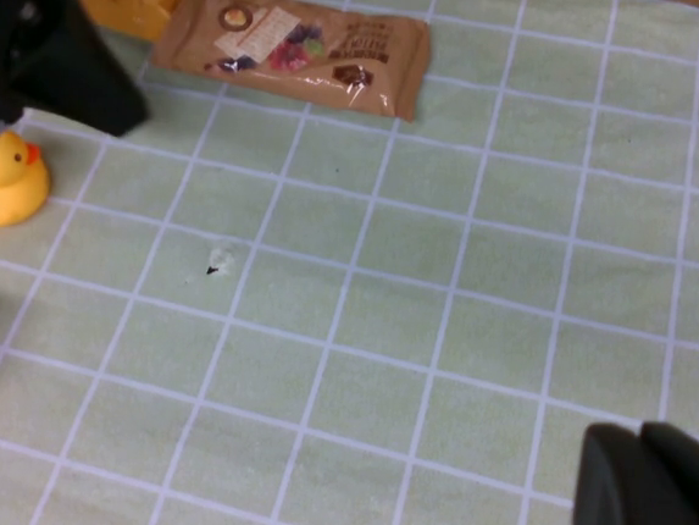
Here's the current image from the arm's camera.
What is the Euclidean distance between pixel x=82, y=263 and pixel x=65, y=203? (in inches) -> 1.4
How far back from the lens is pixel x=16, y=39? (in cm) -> 29.3
